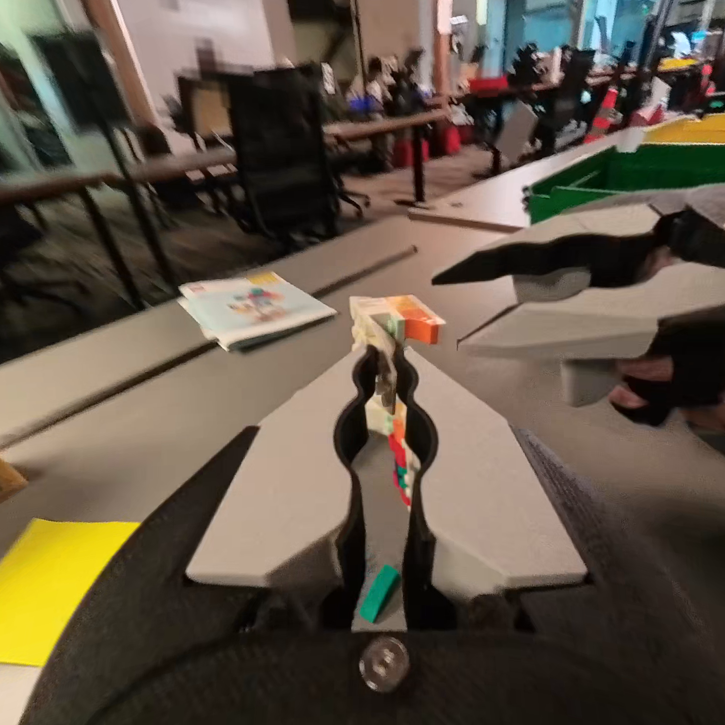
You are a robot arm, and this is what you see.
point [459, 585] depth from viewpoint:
66 millimetres.
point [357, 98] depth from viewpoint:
4824 millimetres.
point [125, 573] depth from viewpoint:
64 millimetres.
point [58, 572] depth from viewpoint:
231 millimetres.
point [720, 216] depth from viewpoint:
157 millimetres.
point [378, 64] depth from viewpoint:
4559 millimetres.
